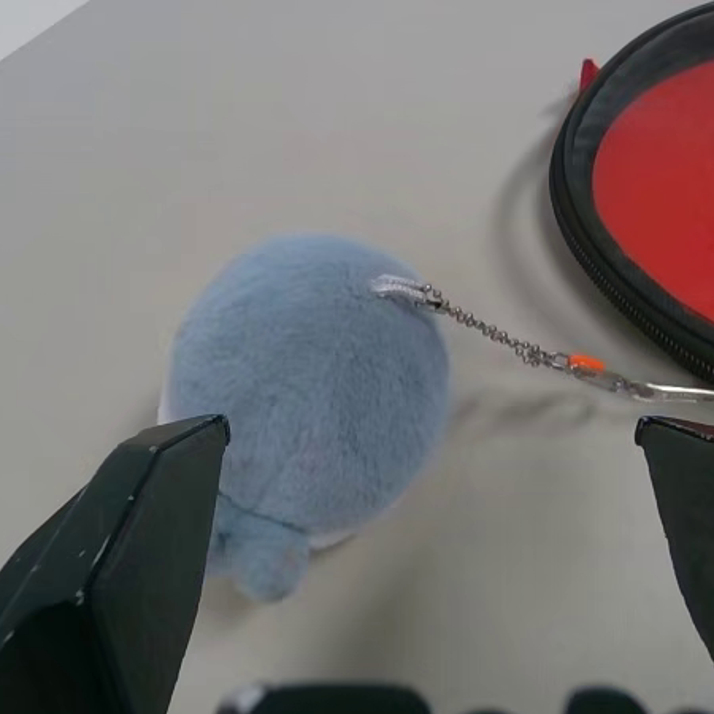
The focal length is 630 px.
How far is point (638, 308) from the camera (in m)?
0.171
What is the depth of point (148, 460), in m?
0.074
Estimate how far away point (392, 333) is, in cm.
13.5
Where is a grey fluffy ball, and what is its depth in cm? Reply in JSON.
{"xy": [308, 381], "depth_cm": 12.8}
